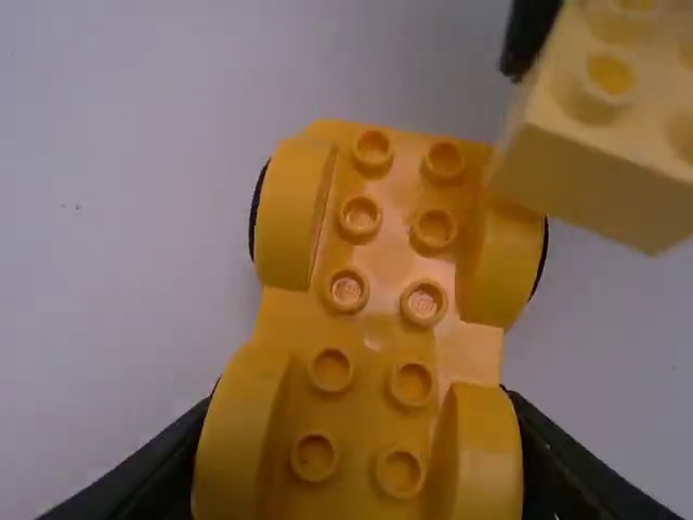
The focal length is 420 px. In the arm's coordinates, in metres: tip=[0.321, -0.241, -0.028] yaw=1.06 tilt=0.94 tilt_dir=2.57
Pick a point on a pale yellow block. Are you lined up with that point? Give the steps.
Pale yellow block: at (607, 140)
Going straight down, the gripper lands at: (357, 417)
Gap right in the image ≈ 0.032 m
Gap up in the image ≈ 0.029 m
Image right, in the arm's axes = (cos(yaw), sin(yaw)) = (cos(1.06), sin(1.06)) = (0.489, 0.872)
Image up, in the arm's axes = (-sin(yaw), cos(yaw)) = (-0.872, 0.489)
Move = gap right × image right + gap up × image up = 0.032 × (0.489, 0.872) + 0.029 × (-0.872, 0.489) = (-0.010, 0.042) m
Goal = tip + move = (0.321, -0.241) + (-0.010, 0.042) = (0.311, -0.199) m
Distance to move = √((-0.010)² + 0.042²) = 0.043 m
Lined up (within 0.02 m)? 0.043 ≥ 0.02, so no
